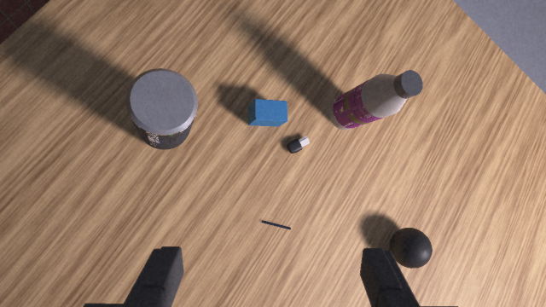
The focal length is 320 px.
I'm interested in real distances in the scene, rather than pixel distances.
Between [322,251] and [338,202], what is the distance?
0.077 m

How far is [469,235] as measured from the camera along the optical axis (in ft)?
1.838

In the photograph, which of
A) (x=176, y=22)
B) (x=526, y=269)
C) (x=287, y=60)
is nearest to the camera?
(x=176, y=22)

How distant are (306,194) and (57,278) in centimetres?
32.4

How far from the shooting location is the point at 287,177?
0.469m

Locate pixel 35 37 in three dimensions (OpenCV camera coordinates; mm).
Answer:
(-286, -139, 390)

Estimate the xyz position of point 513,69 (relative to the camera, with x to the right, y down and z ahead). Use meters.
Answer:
(0.476, -0.166, 0.641)

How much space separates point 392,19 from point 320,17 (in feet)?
0.456

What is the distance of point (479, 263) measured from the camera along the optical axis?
0.560 metres

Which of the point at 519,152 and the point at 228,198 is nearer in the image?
the point at 228,198

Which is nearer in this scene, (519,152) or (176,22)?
(176,22)

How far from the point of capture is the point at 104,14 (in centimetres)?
41.7

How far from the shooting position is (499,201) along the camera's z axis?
591 millimetres

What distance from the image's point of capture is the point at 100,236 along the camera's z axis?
0.387 metres

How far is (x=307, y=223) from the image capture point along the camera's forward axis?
471 mm

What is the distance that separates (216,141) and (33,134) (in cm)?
21.2

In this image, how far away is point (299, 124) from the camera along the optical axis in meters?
0.485

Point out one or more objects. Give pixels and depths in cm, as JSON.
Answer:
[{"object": "block", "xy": [267, 112], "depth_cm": 42.8}, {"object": "plug", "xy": [297, 144], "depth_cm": 46.7}, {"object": "ball", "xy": [410, 247], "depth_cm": 45.9}, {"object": "bottle", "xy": [374, 99], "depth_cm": 39.8}, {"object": "can", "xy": [162, 107], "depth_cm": 30.8}]
